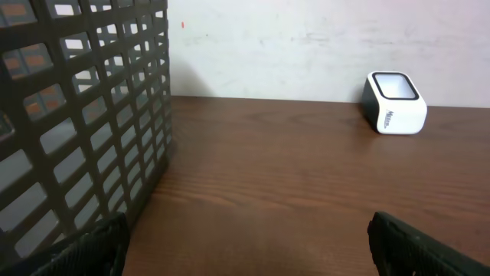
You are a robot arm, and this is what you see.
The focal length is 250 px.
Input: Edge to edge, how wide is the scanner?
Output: 12.3 centimeters
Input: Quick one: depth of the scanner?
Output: 46.0 centimeters
